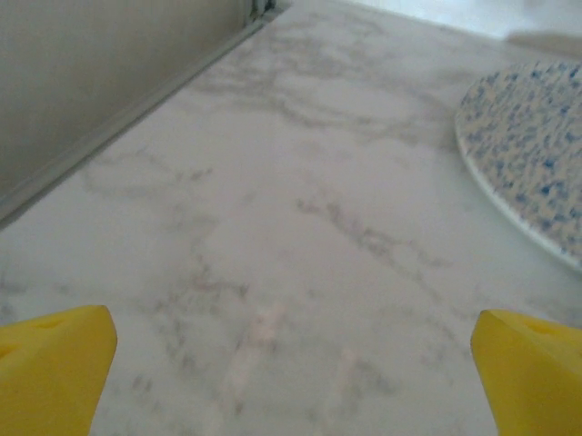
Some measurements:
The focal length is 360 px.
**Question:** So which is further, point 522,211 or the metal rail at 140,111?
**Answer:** the metal rail at 140,111

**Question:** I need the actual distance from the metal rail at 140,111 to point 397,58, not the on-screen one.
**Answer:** around 24.9 cm

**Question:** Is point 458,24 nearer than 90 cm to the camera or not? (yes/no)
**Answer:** yes

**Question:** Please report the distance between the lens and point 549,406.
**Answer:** around 6.8 cm

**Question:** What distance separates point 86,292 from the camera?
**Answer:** around 17.9 cm

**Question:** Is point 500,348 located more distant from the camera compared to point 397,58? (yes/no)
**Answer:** no

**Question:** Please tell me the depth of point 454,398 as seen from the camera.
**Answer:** around 15.6 cm

